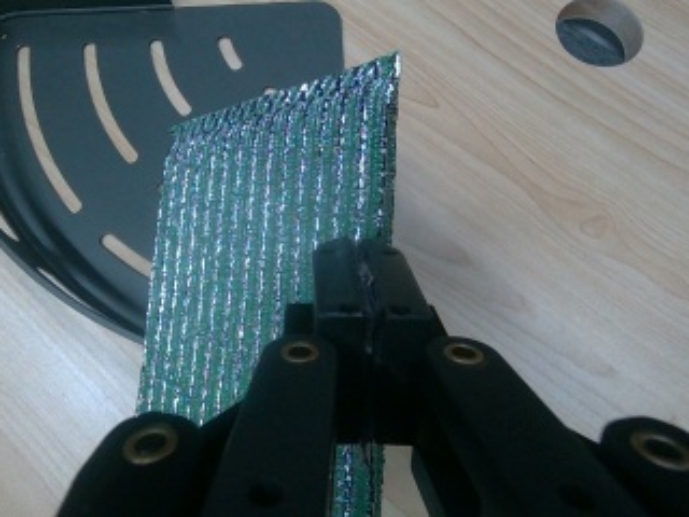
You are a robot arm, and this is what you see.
<question>So how far is the tray at (13, 119) from pixel (136, 203)? Answer in centimetres. Tell me briefly.</question>
<answer>About 9.3cm.</answer>
<question>How far back from the lens is the tray at (13, 119)? Answer in centimetres. Tell me briefly.</question>
<answer>25.1cm, roughly.</answer>
<question>What's the as-the-crow-flies distance from pixel (324, 360) to pixel (489, 147)? Answer in centimetres. Tell me briefly.</question>
<answer>Straight line: 22.0cm.</answer>
